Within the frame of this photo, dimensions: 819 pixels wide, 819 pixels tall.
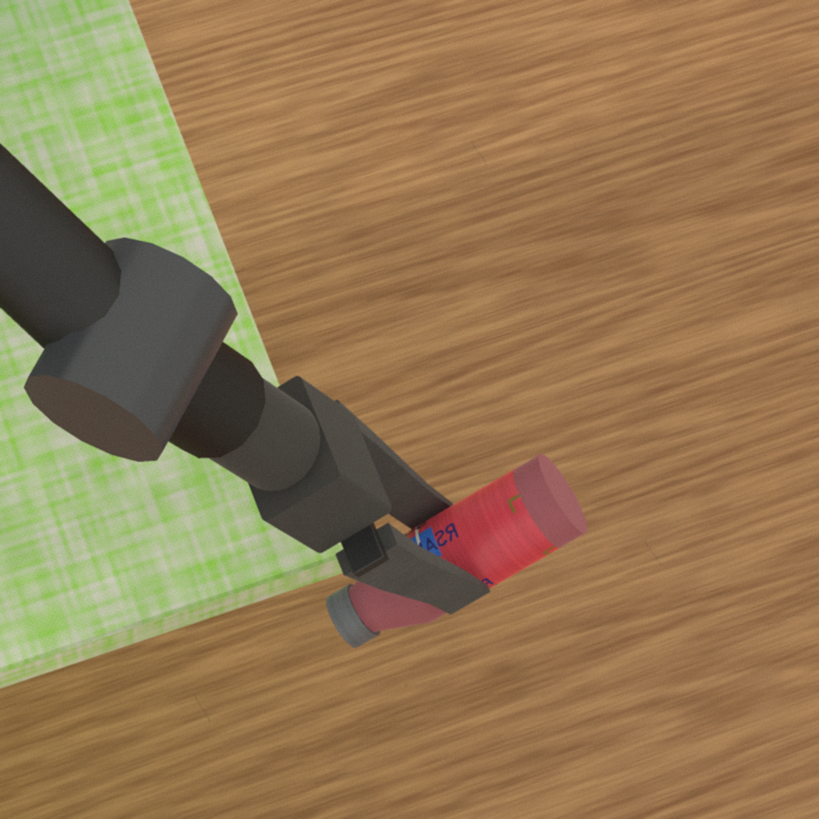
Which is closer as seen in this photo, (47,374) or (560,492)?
(47,374)

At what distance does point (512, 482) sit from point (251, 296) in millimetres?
989

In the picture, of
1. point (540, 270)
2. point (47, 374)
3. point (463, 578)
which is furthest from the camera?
point (540, 270)

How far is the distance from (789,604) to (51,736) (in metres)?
0.60

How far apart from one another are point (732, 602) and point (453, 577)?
0.95 m

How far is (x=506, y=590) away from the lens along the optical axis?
2.25 meters

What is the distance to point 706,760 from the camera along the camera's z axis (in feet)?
7.24

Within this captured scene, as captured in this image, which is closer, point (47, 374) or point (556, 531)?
point (47, 374)

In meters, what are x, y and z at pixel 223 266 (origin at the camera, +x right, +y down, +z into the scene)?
(-0.104, -0.080, 1.560)

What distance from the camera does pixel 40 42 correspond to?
1608 millimetres

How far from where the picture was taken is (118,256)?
1.13 meters

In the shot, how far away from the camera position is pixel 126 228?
1565 mm

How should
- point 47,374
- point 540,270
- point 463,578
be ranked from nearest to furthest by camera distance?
point 47,374 < point 463,578 < point 540,270

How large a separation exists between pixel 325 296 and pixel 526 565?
0.98m

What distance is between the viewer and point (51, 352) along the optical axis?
1.12m

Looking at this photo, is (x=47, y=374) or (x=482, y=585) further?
(x=482, y=585)

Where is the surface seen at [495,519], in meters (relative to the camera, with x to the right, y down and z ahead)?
(0.042, 0.054, 1.370)

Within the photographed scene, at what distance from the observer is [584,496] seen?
2286 mm

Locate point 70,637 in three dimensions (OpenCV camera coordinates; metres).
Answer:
(-0.179, 0.120, 1.470)

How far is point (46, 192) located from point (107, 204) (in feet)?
1.48

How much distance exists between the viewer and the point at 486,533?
4.498 feet

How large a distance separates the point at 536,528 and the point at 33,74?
44.1 centimetres

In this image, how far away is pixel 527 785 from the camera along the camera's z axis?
2188 millimetres
